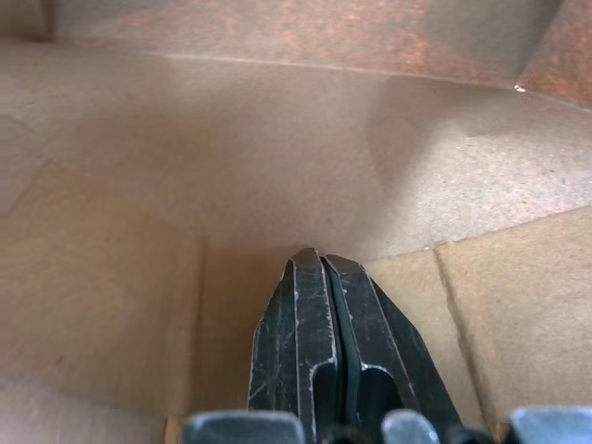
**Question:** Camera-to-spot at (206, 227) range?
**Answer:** 10.5 centimeters.

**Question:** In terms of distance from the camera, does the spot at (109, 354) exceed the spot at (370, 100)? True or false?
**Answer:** False.

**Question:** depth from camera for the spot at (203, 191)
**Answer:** 11.1 centimeters.

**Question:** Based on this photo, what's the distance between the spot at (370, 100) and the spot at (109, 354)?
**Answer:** 12.1 centimeters.

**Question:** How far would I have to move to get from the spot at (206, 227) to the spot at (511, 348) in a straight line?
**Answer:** 8.3 centimeters.

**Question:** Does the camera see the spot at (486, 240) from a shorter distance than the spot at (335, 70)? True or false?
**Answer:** True.

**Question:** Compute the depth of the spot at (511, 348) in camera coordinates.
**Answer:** 8.4 centimeters.

